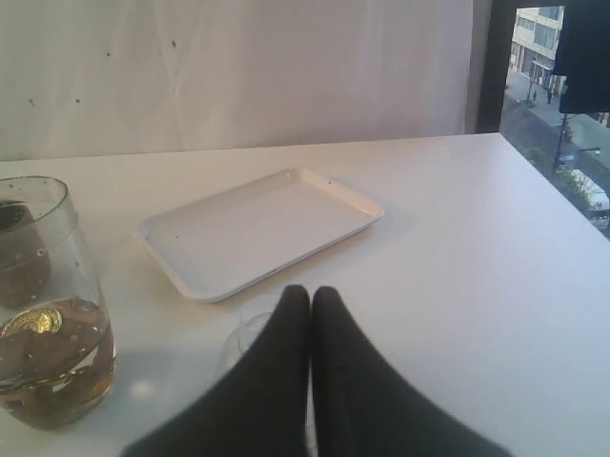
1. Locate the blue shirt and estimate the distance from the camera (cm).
This photo doesn't show any blue shirt.
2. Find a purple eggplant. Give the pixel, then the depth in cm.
I don't see the purple eggplant anywhere in the frame.
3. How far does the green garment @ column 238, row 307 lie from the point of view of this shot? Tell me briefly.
I'd need a view that shows the green garment, and this one doesn't.
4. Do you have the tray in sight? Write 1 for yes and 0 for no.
1
